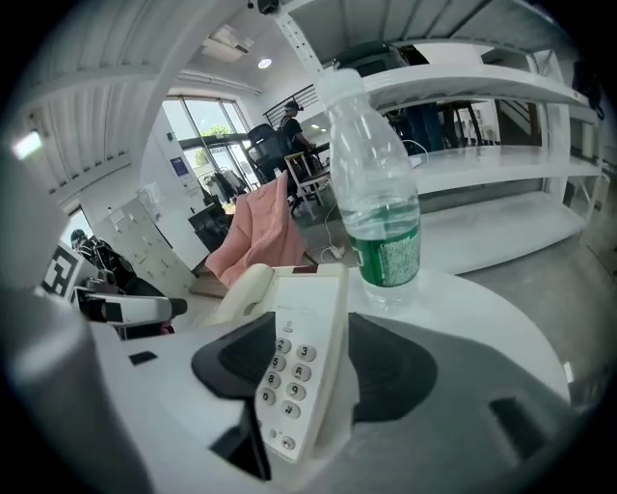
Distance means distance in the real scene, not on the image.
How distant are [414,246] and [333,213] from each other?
1368mm

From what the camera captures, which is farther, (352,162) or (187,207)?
(187,207)

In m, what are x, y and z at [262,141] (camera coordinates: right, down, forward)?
(-0.511, -1.097, 1.365)

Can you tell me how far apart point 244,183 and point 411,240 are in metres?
4.652

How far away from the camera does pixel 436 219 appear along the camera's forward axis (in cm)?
88.3

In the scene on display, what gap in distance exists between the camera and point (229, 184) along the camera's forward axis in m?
3.335

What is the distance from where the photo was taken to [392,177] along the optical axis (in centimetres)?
8.2

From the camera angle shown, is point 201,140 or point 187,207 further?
point 201,140

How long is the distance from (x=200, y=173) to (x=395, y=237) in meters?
4.542

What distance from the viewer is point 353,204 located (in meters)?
0.099

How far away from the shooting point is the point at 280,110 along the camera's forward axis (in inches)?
203.81

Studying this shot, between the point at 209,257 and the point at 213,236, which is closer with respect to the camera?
the point at 209,257

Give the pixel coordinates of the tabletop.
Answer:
[482, 309]

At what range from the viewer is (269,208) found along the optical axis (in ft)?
3.679

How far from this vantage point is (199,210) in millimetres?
2792

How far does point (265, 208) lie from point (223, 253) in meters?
0.492

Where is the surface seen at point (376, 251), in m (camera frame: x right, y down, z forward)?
(0.052, 0.008, 0.107)

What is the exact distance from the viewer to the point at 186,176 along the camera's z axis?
2.564 metres

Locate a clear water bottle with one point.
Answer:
[378,207]
